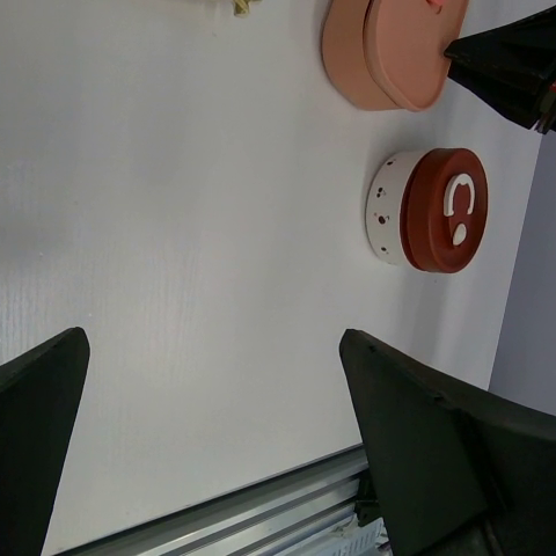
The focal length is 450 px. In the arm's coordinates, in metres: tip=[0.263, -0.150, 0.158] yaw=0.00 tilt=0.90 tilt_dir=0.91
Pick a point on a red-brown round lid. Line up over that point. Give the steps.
Red-brown round lid: at (446, 207)
Where the gripper would land: (63, 273)
Offset right in the picture ≈ 0.316 m
Offset up in the picture ≈ 0.038 m
Picture right, in the arm's axes = (cos(yaw), sin(yaw)) = (cos(0.00), sin(0.00)) = (1.000, 0.000)
Picture up, in the arm's axes = (-sin(yaw), cos(yaw)) = (0.000, 1.000)
Move = offset right × picture right + offset up × picture up = 0.316 × (1.000, 0.000) + 0.038 × (0.000, 1.000) = (0.316, 0.038) m
Target = tip + move = (0.263, -0.150) + (0.316, 0.038) = (0.579, -0.112) m
Distance to move = √(0.316² + 0.038²) = 0.318 m
Already lined up (within 0.02 m)? 0.318 ≥ 0.02, so no
